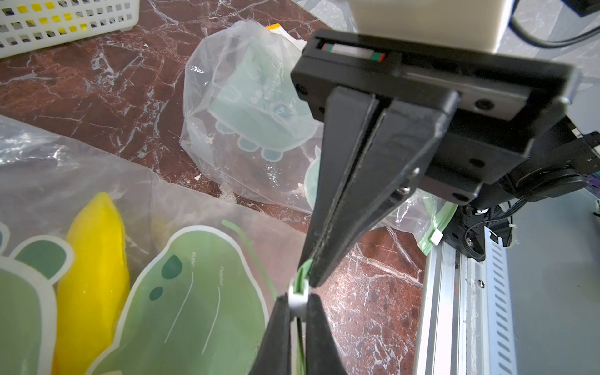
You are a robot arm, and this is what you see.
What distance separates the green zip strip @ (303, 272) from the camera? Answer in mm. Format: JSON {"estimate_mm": 92}
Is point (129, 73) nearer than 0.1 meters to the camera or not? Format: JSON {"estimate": false}
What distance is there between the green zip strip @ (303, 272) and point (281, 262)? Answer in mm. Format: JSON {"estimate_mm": 133}
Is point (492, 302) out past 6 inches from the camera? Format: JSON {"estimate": true}
